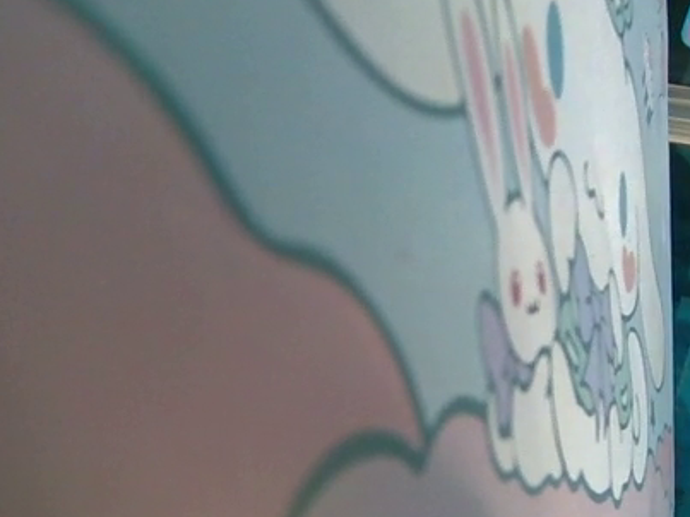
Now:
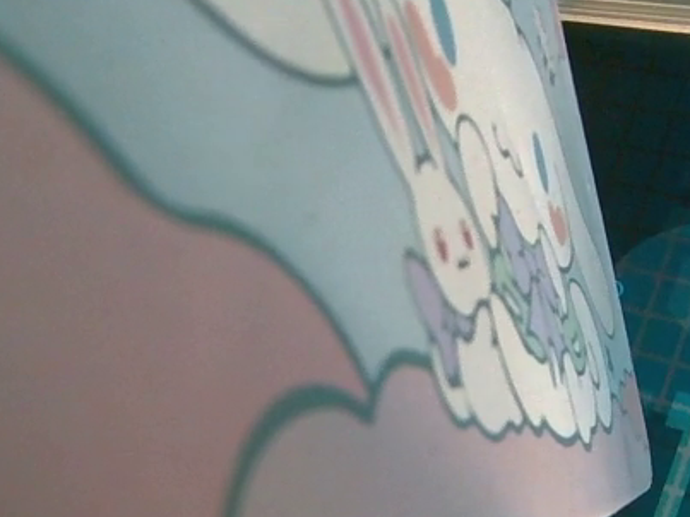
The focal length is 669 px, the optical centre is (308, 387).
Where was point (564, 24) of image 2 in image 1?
hidden
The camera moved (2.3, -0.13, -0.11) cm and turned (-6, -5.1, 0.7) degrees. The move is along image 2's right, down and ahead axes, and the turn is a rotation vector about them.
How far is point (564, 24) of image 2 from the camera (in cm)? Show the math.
Match in image 1: hidden, so can't triangulate
Depth: about 67.8 cm
